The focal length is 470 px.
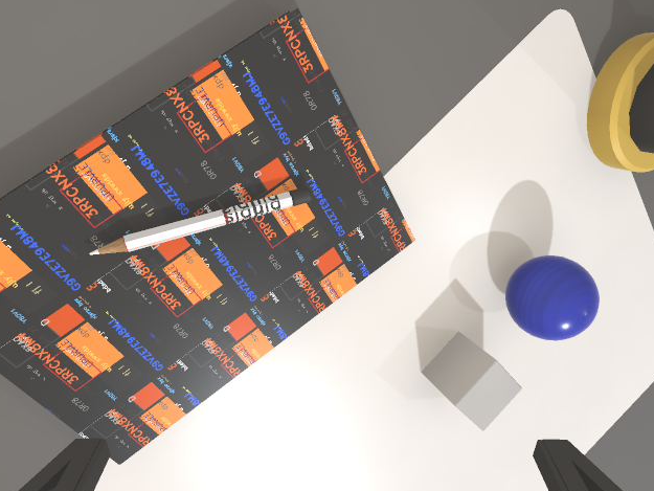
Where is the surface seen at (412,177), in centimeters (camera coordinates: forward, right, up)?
(27.7, 5.1, 4.0)

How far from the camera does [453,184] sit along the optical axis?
290mm

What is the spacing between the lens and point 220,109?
0.211 meters

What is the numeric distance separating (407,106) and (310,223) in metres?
0.086

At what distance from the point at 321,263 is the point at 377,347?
0.085 m

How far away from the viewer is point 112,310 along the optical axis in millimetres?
221

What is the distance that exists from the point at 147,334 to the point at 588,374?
371 millimetres

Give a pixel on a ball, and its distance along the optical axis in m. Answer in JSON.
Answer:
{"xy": [551, 297], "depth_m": 0.289}

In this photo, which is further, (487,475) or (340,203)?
(487,475)

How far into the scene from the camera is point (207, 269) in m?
0.233

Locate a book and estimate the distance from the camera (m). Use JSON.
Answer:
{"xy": [198, 289], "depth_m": 0.234}

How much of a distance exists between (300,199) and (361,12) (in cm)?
9.9

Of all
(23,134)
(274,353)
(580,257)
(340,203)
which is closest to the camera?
(23,134)

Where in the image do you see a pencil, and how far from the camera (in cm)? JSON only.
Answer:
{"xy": [206, 221], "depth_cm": 21.7}

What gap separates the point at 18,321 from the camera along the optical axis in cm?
20.7

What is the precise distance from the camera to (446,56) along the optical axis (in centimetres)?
26.1

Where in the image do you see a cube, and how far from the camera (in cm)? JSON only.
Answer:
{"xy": [472, 380], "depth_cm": 30.0}

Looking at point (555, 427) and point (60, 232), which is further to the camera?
point (555, 427)

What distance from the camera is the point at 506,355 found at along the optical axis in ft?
1.184

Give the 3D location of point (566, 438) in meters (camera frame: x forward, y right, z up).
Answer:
(0.430, 0.220, -0.177)

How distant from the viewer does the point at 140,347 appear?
232 mm
